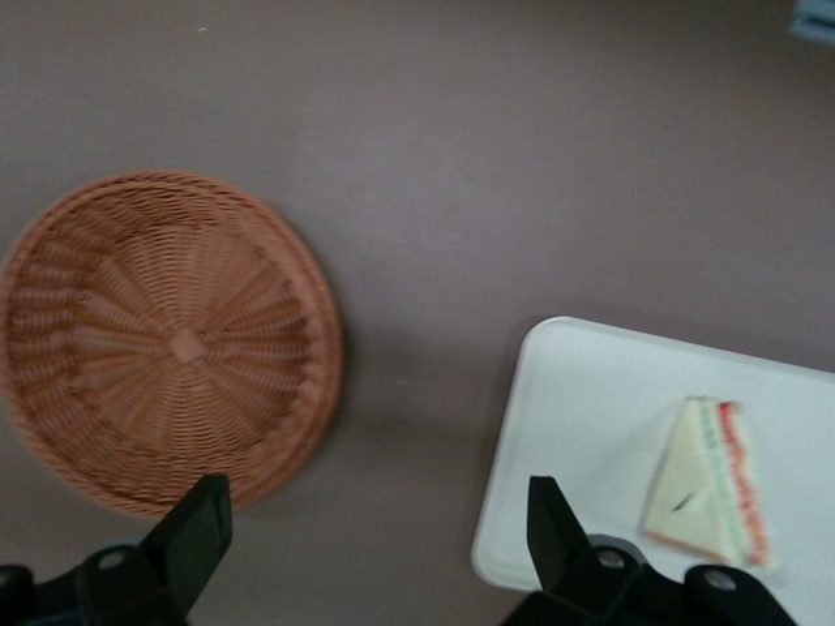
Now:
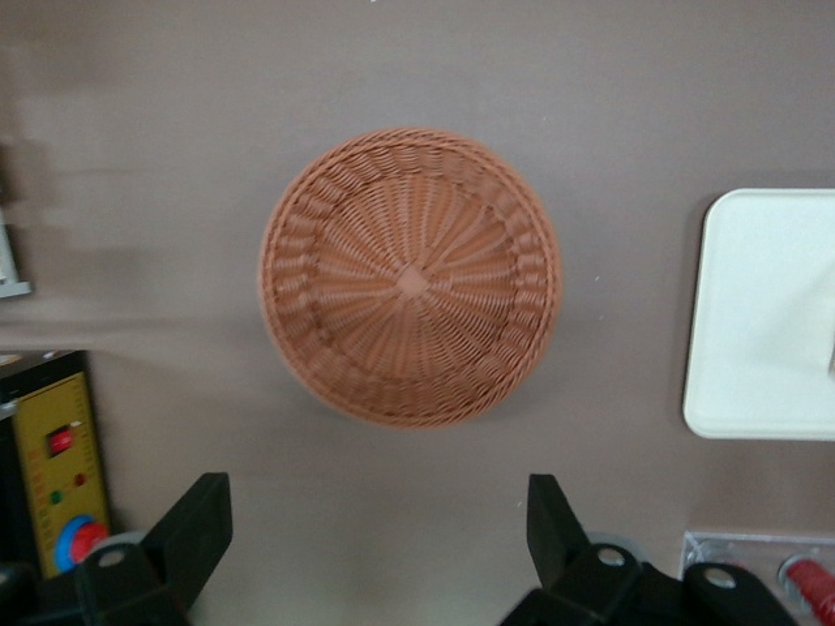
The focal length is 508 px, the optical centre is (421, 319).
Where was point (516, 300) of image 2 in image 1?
[299, 389]
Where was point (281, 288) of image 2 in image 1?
[21, 322]
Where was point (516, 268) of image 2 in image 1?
[303, 353]
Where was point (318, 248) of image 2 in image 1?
[89, 284]
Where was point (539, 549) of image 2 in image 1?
on the gripper
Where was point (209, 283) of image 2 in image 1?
out of view
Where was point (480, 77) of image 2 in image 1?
[305, 137]
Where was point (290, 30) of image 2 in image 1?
[103, 39]
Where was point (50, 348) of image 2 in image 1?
out of view
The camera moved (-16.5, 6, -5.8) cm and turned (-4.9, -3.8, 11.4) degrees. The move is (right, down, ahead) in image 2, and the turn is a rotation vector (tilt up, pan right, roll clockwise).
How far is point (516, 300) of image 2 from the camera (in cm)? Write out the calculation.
In image 1: (299, 389)
Lens distortion: small
With the camera's turn undone = (299, 389) rotated by (4.9, 3.8, -11.4) degrees = (346, 364)
Parallax in x = 346 - 516 = -170 px
Pixels from centre = 346 - 421 = -75 px
Depth = (focal length * move right - pixels from centre * move ahead) / parallax = (508 * (-16.5) - (-75) * (-5.8)) / (-170) = (-8382 - 435) / (-170) = -8817 / (-170) = 51.9 cm
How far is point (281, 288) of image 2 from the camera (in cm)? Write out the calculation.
In image 1: (21, 322)
Lens distortion: small
With the camera's turn undone = (21, 322) rotated by (4.9, 3.8, -11.4) degrees = (78, 352)
Parallax in x = 78 - 281 = -203 px
Pixels from centre = 78 - 421 = -343 px
Depth = (focal length * move right - pixels from centre * move ahead) / parallax = (508 * (-16.5) - (-343) * (-5.8)) / (-203) = (-8382 - 1989.4) / (-203) = -10371.4 / (-203) = 51.1 cm
